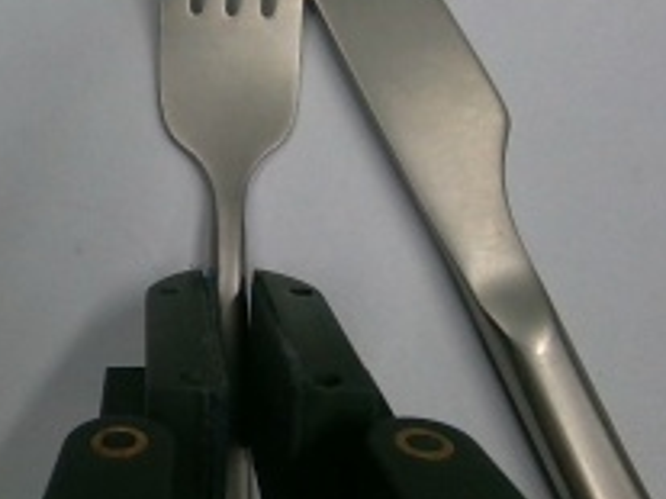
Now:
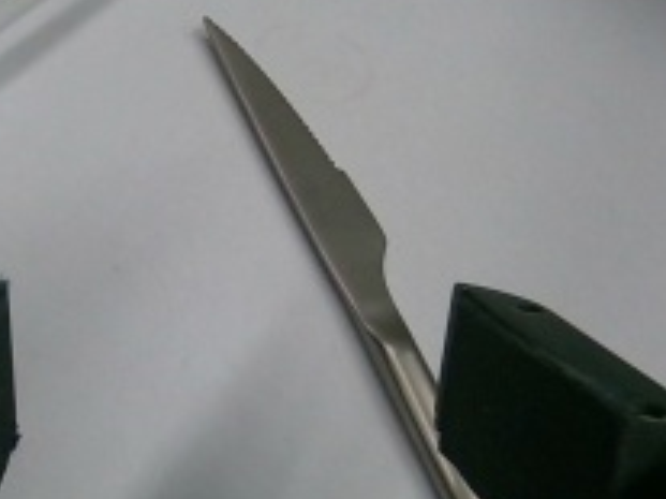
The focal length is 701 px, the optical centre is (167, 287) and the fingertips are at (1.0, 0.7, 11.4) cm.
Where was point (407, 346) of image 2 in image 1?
[545, 326]
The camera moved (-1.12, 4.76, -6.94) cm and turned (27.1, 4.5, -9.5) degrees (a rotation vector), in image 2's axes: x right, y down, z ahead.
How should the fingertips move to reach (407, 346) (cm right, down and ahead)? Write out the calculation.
In image 1: (545, 326)
Lens distortion: small
Corrected for the turn = (545, 326) rotated by (-27.1, -4.5, 9.5) degrees = (492, 757)
Shift in y = 757 − 346 = 411 px
Pixels from centre = 757 − 287 = 470 px
Depth = (focal length × move down − pixels from centre × move ahead) ÷ shift = (701 × 4.76 − 470 × (-6.94)) ÷ 411 = (3336.76 − (-3261.8)) ÷ 411 = 6598.56 ÷ 411 = 16.1 cm
Right of the camera = (x − centre x) × depth ÷ focal length = (407 − 167) × 16.1 ÷ 701 = 5.5 cm
Down from the camera = (y − centre y) × depth ÷ focal length = (346 − 287) × 16.1 ÷ 701 = 1.4 cm
Offset = (right, down, depth) − fingertips = (5.5, 1.4, 16.1) − (1.0, 0.7, 11.4) = (4.5, 0.7, 4.7) cm
Is that point where the fingertips would close? no
